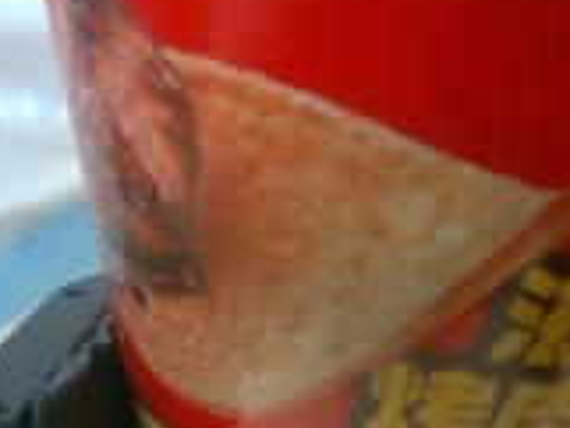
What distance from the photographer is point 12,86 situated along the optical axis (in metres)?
0.201

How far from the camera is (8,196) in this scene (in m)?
0.214

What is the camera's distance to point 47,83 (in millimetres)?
201

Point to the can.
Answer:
(419, 259)

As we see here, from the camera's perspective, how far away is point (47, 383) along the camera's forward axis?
7.1 cm

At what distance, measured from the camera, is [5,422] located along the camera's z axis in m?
0.066

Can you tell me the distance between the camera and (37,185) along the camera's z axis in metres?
0.217
